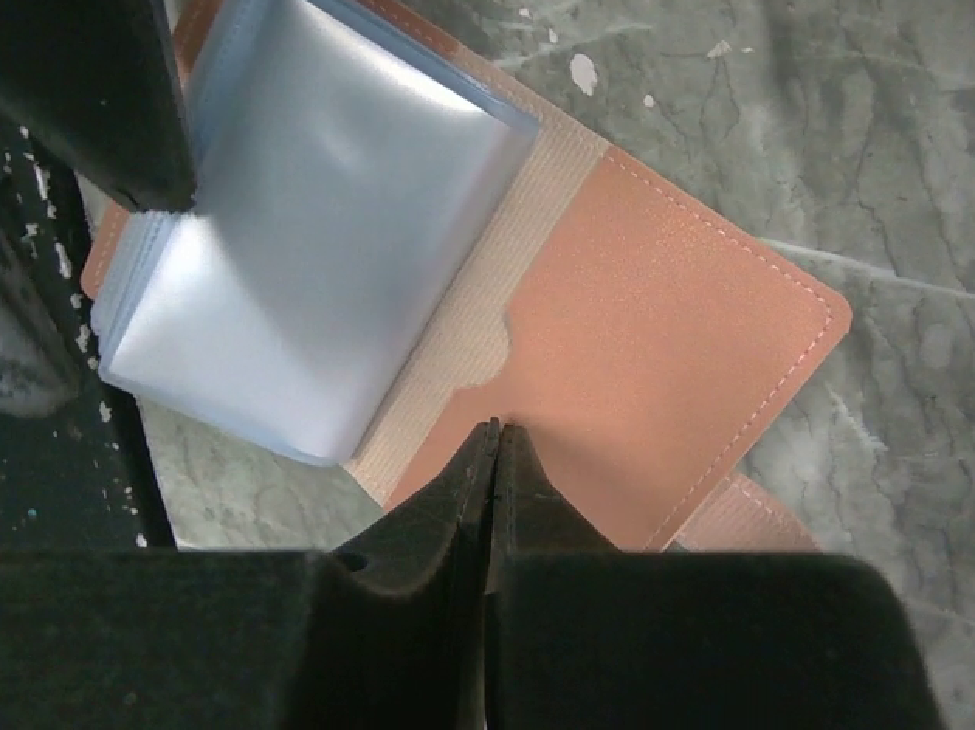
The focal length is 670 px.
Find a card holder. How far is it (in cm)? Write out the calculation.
Position in the image: (273, 292)
Edges: (216, 425), (397, 31)
Apparent size = √((397 − 216)² + (425 − 31)²) = 434 px
Actual size ≈ 9.5 cm
Depth = focal length × actual size ÷ apparent size = 670 × 9.5 ÷ 434 = 14.7 cm
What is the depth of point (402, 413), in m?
0.169
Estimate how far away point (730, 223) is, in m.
0.145
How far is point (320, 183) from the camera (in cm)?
13.8
